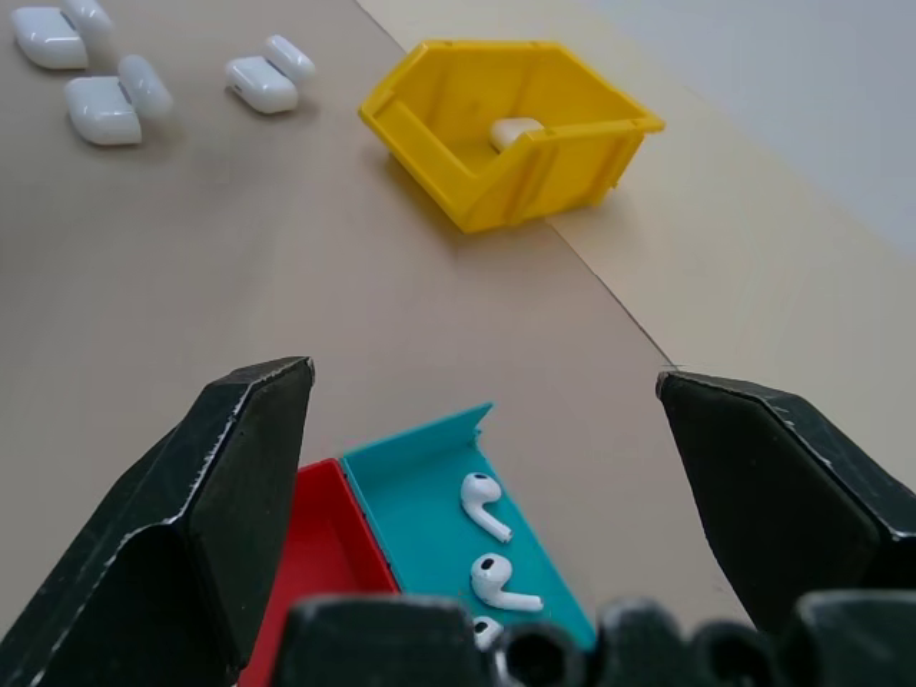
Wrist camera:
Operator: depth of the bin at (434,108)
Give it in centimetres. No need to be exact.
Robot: 39 centimetres.
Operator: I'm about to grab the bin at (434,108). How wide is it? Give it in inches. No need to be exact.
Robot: About 7 inches, judging by the image.
